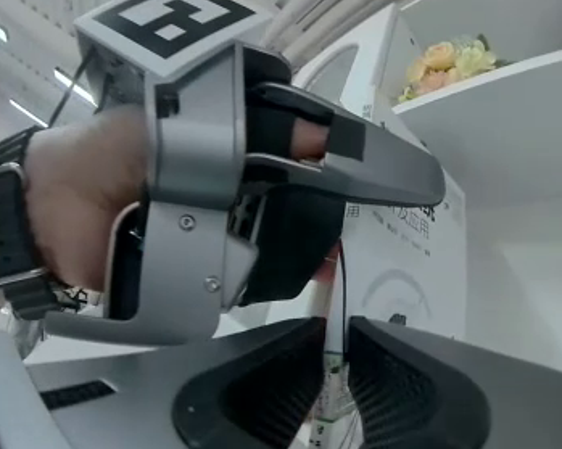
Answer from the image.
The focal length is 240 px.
depth of the spot at pixel x=134, y=274: 4.7 inches
the spot at pixel x=152, y=251 depth (from camera): 3.9 inches
the spot at pixel x=314, y=63 camera distance: 19.6 inches
the spot at pixel x=176, y=110 observed depth: 3.5 inches
d(the spot at pixel x=500, y=263, the spot at pixel x=152, y=251): 14.8 inches
Distance (the spot at pixel x=176, y=110, the spot at pixel x=414, y=87): 10.1 inches
line length the spot at pixel x=134, y=274 to the spot at pixel x=314, y=63: 22.4 inches
